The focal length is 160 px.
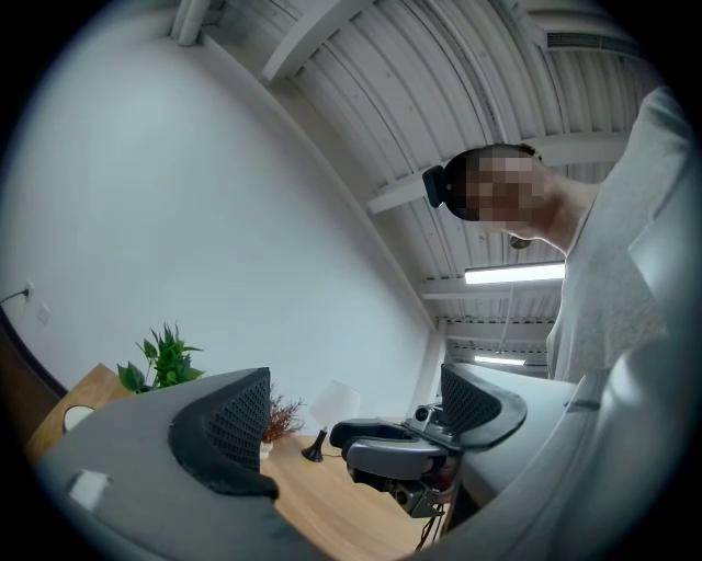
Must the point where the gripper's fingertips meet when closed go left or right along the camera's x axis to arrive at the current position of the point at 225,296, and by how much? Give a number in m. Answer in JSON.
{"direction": "left", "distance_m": 0.776}

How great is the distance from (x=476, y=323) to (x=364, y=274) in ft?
9.12

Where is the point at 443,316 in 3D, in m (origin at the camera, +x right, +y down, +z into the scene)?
(1.875, 0.733, 3.176)

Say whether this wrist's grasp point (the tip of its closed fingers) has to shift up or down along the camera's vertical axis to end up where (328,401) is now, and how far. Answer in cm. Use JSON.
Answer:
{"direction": "down", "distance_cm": 43.6}

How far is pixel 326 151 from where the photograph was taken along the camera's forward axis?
1264 mm

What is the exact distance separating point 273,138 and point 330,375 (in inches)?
81.85

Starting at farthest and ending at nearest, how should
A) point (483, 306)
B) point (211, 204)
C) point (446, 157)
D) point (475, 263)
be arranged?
point (483, 306) > point (475, 263) > point (446, 157) > point (211, 204)

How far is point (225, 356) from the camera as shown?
2.616 ft

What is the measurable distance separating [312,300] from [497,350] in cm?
437.5

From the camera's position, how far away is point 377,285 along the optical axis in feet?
6.02

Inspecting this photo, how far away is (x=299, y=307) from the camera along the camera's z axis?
3.872 ft

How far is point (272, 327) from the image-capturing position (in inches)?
40.38

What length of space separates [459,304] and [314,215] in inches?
108.33

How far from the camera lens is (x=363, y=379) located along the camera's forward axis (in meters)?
1.58

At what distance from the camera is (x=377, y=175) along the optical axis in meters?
1.59

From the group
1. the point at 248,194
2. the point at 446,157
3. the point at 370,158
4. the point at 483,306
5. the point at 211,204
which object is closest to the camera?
the point at 211,204

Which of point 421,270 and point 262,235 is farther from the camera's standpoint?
point 421,270

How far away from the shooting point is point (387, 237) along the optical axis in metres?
1.85

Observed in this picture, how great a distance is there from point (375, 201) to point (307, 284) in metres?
1.08

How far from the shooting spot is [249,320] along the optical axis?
929 mm

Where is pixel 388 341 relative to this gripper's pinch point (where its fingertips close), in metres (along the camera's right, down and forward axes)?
(0.419, 0.685, 1.822)

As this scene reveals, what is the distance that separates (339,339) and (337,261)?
691 mm

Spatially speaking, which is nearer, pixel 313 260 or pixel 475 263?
pixel 313 260

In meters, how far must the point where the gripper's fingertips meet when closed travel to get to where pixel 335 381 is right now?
0.67

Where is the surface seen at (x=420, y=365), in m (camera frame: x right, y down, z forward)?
(1.169, 1.482, 2.605)

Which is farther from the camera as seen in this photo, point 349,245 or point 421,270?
point 421,270

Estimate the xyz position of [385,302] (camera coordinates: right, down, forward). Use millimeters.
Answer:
(374, 258, 1920)
